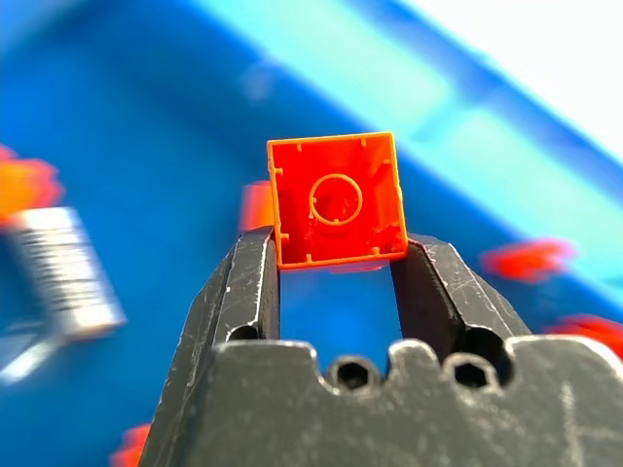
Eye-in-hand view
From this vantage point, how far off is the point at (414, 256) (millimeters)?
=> 85 mm
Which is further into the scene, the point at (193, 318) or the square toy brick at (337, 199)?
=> The square toy brick at (337, 199)
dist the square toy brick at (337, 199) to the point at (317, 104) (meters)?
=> 0.090 m
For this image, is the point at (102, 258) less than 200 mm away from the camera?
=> Yep
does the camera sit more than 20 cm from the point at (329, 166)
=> Nope
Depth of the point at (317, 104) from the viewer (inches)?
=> 6.9 in
